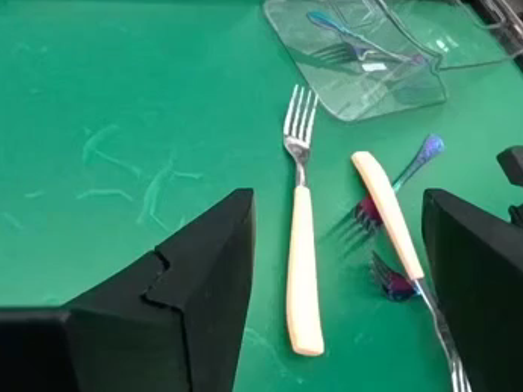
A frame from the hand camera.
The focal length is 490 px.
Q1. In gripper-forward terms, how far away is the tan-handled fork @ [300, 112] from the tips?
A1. ~27.8 centimeters

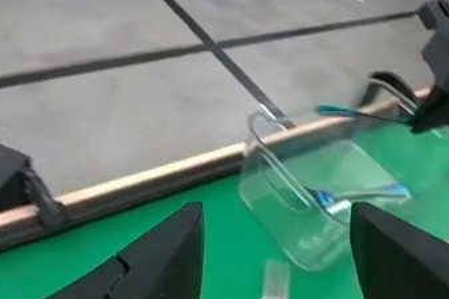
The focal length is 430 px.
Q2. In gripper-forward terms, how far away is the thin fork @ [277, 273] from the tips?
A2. ~28.7 centimeters

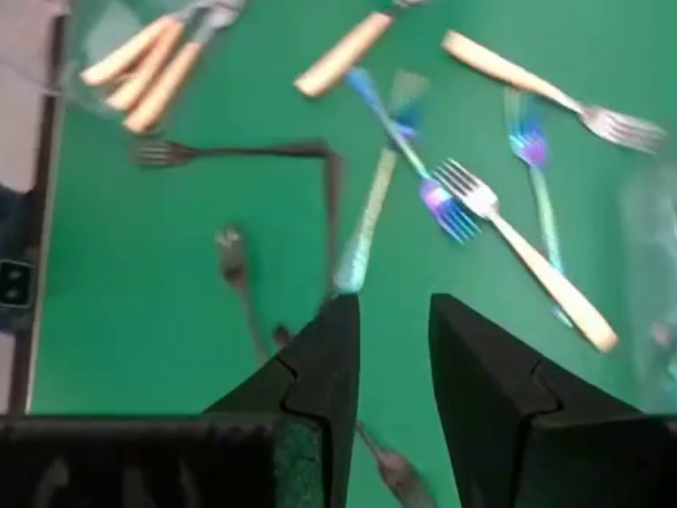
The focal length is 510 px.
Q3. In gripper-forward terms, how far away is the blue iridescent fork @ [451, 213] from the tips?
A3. ~33.8 centimeters

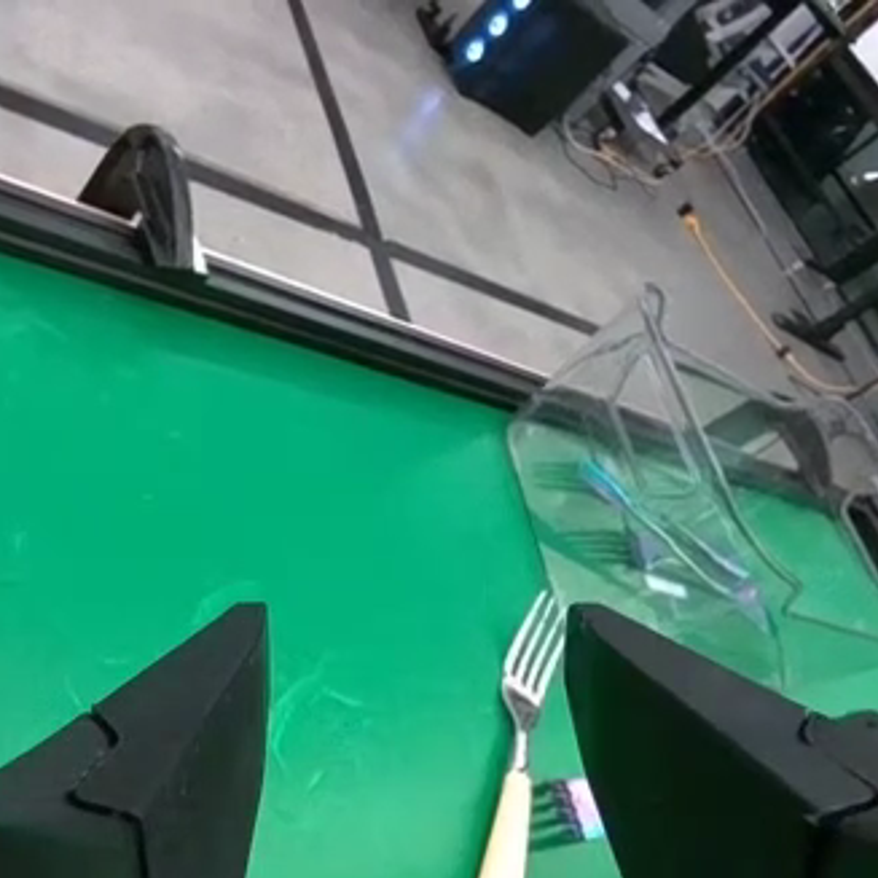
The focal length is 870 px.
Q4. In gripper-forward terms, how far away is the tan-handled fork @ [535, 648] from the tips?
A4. ~24.8 centimeters

